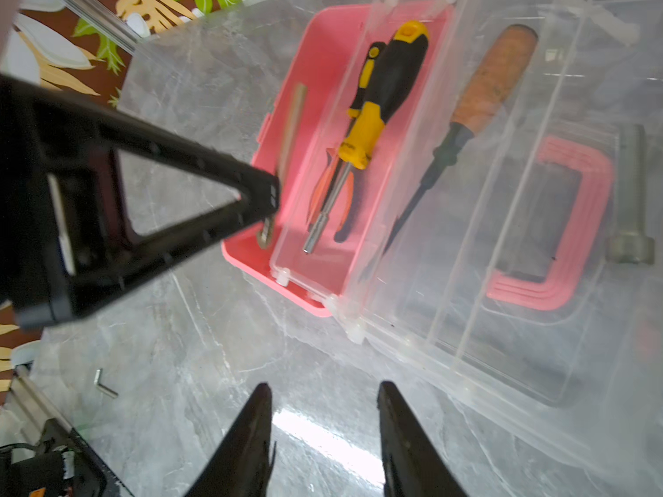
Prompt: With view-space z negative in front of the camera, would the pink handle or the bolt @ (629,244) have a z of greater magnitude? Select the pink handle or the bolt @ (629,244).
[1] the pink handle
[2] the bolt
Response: 1

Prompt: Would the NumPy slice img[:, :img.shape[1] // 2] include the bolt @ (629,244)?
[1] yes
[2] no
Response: 2

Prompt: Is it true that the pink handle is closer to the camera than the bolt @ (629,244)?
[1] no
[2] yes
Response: 1

